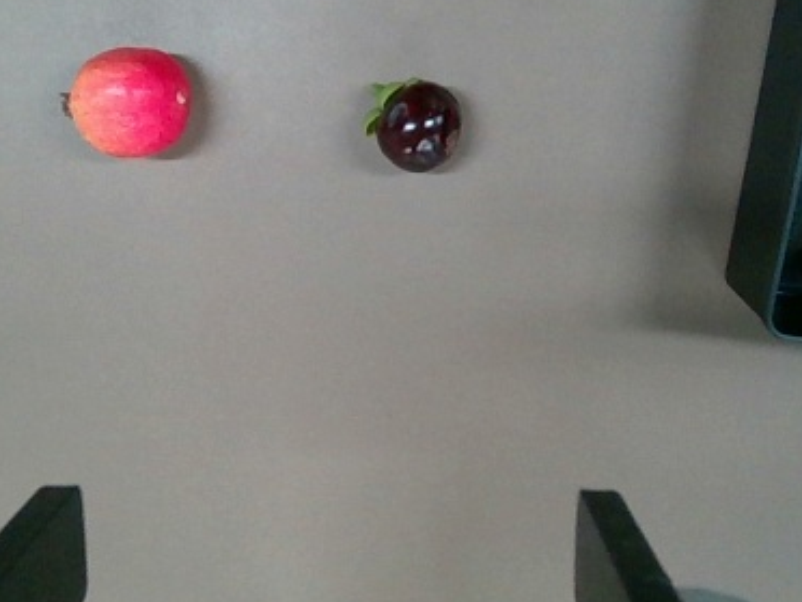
Counting only the direction the gripper points, the dark maroon fruit is ahead of the jaw tips by 393 mm.
Compared with the jaws, the dark maroon fruit is off to the right.
